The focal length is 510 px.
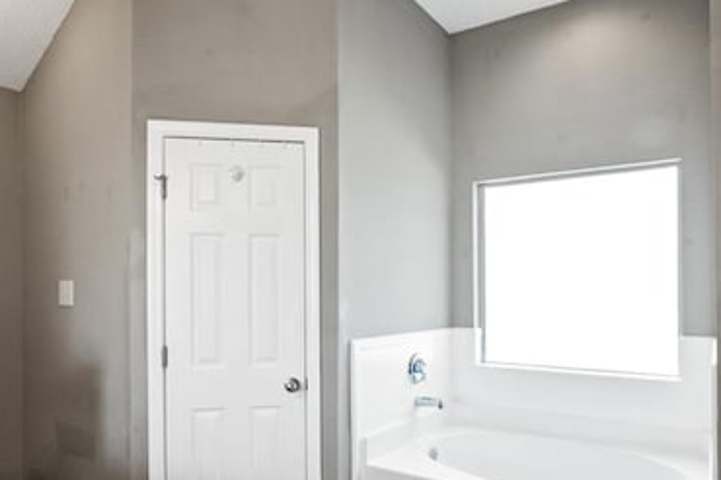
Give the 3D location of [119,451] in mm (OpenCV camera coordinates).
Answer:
(-1021, 915, 2172)

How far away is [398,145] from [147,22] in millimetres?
1248

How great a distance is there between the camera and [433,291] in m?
3.00

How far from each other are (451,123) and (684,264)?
1.60m

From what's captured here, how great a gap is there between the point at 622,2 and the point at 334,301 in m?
2.19

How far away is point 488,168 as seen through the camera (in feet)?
10.3

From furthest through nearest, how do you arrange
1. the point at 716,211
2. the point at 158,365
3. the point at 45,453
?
the point at 45,453
the point at 158,365
the point at 716,211

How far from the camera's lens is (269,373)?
2243 millimetres

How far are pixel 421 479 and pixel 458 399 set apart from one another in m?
0.98

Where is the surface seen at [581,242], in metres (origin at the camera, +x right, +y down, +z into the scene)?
(1.26, 0.03, 2.80)

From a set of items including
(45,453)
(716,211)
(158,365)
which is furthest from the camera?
(45,453)

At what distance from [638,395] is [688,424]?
0.85 feet

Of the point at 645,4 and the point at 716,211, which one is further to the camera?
the point at 645,4

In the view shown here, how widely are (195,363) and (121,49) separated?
53.7 inches

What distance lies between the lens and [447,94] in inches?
130

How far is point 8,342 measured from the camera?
287 centimetres

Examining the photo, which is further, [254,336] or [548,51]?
[548,51]

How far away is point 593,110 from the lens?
2795mm

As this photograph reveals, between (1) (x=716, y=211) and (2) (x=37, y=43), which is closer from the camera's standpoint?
(1) (x=716, y=211)

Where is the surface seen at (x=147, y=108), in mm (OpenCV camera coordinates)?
(-877, -529, 2305)

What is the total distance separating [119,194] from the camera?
231cm

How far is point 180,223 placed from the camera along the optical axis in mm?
2260

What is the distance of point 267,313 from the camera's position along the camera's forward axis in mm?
2275
